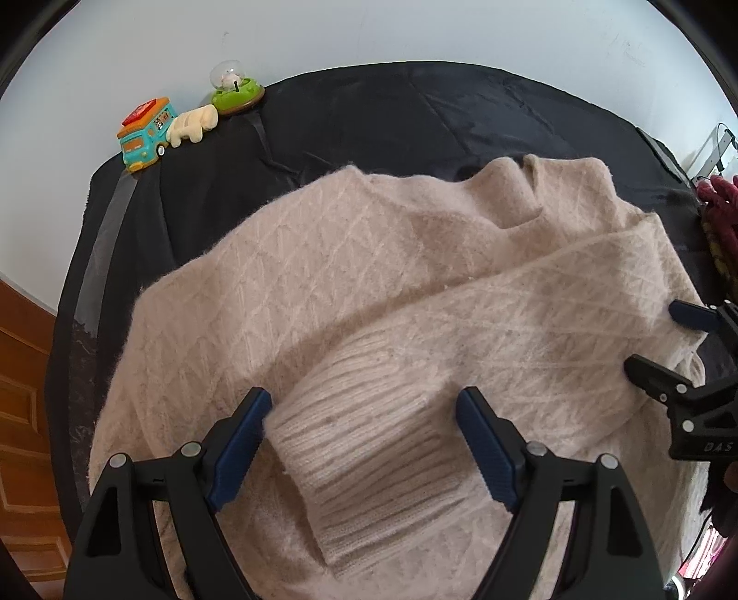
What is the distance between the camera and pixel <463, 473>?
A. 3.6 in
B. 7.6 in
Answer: A
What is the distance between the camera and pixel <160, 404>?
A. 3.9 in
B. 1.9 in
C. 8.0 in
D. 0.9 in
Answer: A
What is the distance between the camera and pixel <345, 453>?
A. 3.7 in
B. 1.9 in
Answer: A
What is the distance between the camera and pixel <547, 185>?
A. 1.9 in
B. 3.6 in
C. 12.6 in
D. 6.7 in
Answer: D
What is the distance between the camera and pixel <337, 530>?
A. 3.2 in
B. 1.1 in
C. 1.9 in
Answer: A
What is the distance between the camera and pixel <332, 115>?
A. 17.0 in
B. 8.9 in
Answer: B
